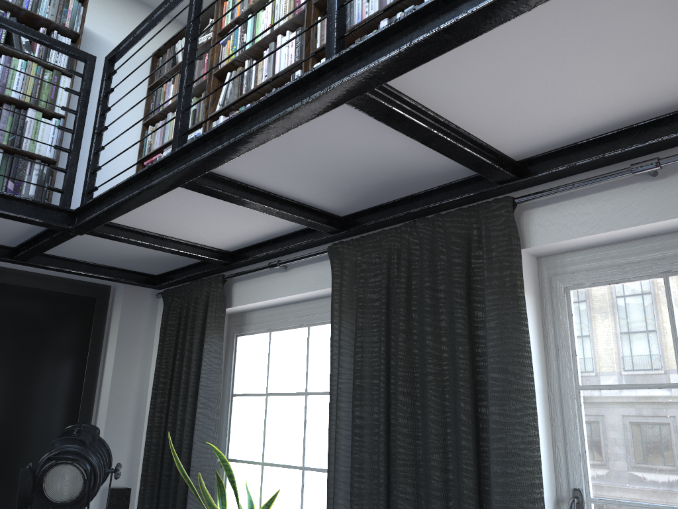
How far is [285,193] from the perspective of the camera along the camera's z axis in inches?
95.9

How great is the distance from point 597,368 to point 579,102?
0.88m

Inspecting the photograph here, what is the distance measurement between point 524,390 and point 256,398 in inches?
68.0

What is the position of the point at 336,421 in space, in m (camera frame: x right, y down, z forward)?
(-0.01, 0.76, 2.35)

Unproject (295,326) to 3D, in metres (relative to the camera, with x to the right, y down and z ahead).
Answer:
(-0.23, 0.50, 3.07)

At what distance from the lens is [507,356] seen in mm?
1910

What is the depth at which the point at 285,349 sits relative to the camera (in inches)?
123

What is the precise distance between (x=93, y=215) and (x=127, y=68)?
6.55 ft

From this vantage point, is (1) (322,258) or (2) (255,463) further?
(2) (255,463)

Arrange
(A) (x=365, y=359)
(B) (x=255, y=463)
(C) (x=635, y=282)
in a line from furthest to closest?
1. (B) (x=255, y=463)
2. (A) (x=365, y=359)
3. (C) (x=635, y=282)

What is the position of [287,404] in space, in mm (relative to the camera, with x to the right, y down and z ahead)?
(-263, 888, 3002)

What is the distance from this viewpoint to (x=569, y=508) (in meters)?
1.82

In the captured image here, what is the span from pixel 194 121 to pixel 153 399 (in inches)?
66.3

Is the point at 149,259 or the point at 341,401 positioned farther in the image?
the point at 149,259

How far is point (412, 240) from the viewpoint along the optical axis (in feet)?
7.65

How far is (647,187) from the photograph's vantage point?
1817 millimetres

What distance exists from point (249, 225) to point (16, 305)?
1.64 m

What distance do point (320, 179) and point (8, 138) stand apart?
6.69 ft

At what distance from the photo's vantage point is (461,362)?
78.5 inches

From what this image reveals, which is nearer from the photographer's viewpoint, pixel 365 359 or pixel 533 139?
pixel 533 139

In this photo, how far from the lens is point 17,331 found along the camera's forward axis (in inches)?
135

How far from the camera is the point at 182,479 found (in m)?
3.02

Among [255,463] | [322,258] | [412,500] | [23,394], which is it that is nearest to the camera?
[412,500]
